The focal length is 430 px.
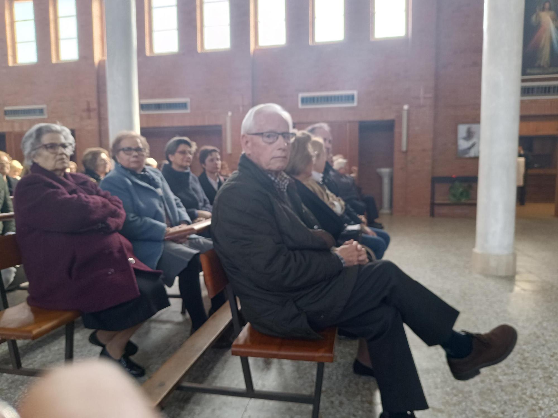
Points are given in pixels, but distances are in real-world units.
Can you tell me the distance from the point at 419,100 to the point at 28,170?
8.58m

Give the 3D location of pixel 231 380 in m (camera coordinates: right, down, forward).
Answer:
(-0.24, 0.87, 2.20)

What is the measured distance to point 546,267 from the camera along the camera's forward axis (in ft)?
14.3

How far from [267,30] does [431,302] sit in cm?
964

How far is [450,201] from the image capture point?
9.32 metres

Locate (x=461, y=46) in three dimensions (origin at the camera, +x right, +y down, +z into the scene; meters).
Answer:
(3.86, -3.43, 9.12)

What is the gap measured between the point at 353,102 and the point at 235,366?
8251 mm

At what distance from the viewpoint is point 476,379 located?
84.8 inches

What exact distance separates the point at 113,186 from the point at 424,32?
27.9ft

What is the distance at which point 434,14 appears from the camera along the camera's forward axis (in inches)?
356

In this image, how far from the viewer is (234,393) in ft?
6.25

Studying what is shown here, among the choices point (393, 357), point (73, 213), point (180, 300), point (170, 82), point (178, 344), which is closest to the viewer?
point (393, 357)

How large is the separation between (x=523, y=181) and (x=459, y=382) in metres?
9.62

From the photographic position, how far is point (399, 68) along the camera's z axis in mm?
9422

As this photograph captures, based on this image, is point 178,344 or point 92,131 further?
point 92,131

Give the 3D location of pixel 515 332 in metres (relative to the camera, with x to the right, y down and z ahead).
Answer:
(0.99, 0.52, 1.82)

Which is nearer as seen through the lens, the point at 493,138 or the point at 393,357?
the point at 393,357

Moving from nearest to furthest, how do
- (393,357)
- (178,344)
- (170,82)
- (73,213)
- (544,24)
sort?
1. (393,357)
2. (73,213)
3. (178,344)
4. (544,24)
5. (170,82)

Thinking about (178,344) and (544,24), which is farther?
(544,24)

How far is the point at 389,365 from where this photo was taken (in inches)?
64.8

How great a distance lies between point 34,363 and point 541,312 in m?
3.28

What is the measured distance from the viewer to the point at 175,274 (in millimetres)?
2555

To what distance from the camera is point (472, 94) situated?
364 inches
